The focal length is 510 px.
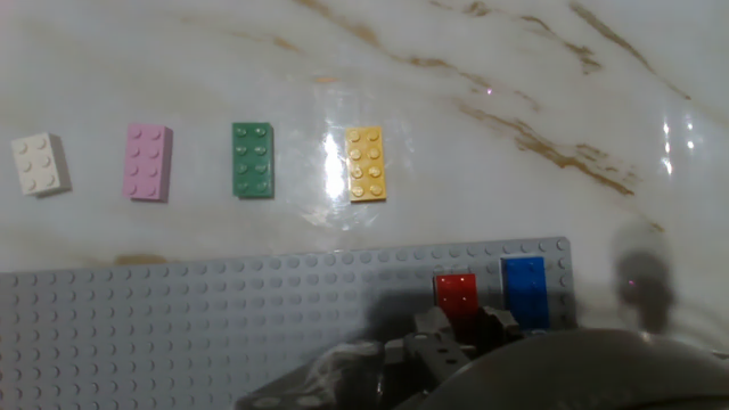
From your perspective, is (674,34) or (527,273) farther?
(674,34)

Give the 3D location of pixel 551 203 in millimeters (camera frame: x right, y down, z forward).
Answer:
(81, -2, 234)

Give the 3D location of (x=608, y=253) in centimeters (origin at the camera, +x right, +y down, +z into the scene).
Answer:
(10.7, 2.0, 23.4)

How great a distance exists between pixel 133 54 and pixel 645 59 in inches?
9.18

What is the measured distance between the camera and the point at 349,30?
0.773 ft

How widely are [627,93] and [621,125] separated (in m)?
0.015

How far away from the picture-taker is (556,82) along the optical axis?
0.781 feet

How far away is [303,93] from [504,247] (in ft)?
0.372

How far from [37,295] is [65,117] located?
78 millimetres

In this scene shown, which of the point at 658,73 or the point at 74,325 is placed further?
the point at 658,73

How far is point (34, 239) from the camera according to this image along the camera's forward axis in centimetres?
22.4

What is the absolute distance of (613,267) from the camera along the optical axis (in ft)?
0.766

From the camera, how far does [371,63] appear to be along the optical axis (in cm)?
23.5

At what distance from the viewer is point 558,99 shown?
9.35 inches

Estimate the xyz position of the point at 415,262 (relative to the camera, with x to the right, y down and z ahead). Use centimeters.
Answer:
(1.9, 2.4, 22.7)

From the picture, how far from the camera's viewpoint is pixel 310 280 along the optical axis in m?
0.225

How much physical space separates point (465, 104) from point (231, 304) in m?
0.137

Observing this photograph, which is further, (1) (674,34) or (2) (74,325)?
(1) (674,34)

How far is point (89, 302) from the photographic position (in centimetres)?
22.1

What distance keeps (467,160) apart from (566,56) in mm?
67

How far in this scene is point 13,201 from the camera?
225 mm
